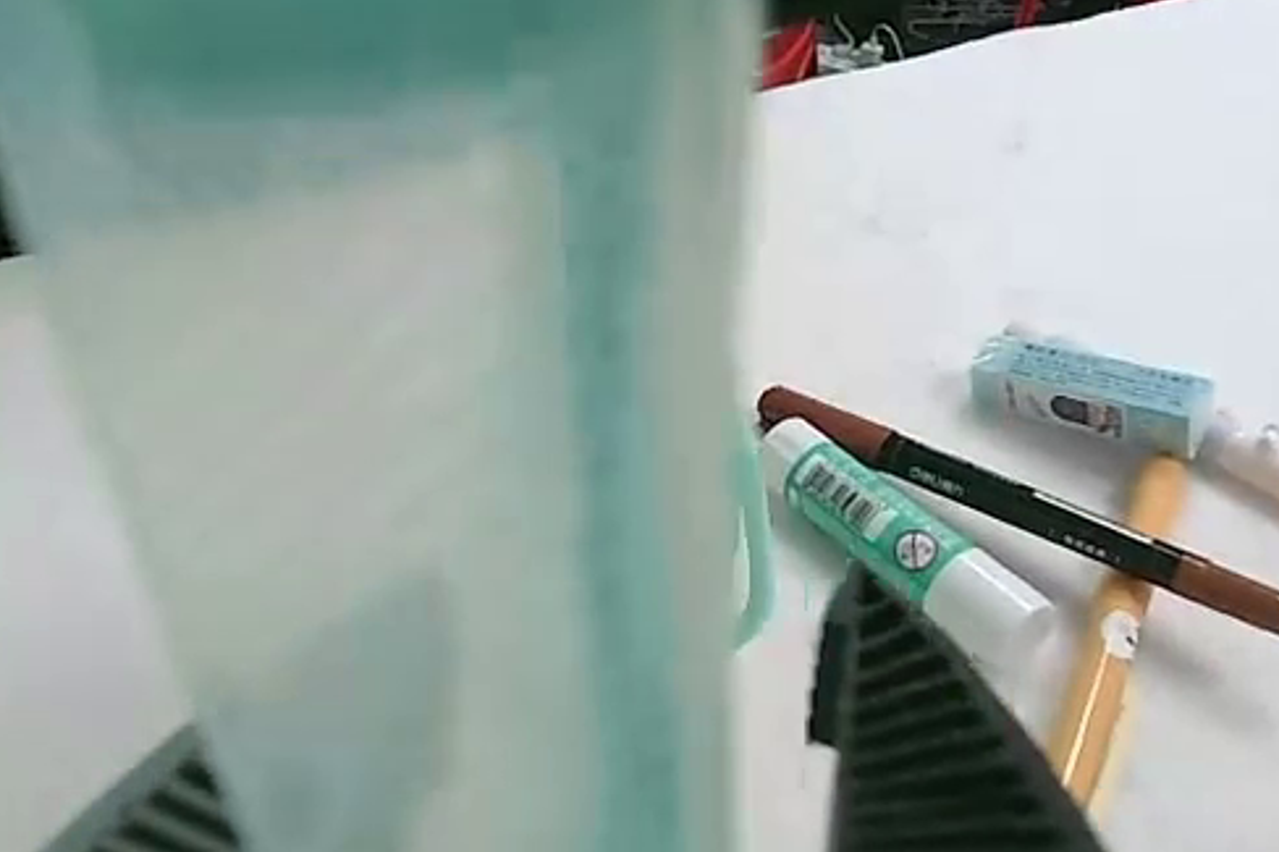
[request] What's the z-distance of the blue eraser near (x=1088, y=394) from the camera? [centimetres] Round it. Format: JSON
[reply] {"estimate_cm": 29}
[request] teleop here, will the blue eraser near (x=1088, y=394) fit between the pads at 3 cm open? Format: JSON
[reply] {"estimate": true}
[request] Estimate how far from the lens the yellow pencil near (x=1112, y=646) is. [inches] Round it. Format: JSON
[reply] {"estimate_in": 10}
